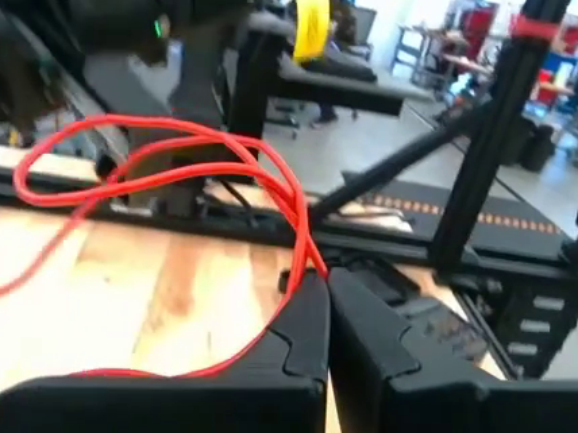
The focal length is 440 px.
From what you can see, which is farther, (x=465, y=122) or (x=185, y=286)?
(x=465, y=122)

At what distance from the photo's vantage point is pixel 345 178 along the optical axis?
2.970m

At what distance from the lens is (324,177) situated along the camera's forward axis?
9.828 feet

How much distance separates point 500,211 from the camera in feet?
9.899

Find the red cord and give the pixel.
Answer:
(165, 173)

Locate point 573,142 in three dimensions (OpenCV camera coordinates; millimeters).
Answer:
(3022, -789, 4662)

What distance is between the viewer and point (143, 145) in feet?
0.494

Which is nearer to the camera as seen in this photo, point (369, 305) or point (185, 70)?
point (369, 305)

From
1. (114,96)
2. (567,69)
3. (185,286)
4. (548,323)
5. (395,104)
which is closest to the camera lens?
(114,96)

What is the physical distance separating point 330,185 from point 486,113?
2.364 metres

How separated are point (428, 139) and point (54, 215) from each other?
0.471 metres

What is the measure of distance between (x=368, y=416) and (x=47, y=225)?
0.540 metres

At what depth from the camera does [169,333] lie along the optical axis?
0.403 meters

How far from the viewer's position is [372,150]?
379.9cm

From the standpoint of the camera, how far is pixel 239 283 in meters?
0.492

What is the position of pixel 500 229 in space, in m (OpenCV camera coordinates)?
(1.301, 0.084, 2.706)

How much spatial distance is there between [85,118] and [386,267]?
46.3cm

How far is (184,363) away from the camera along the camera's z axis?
1.231 feet
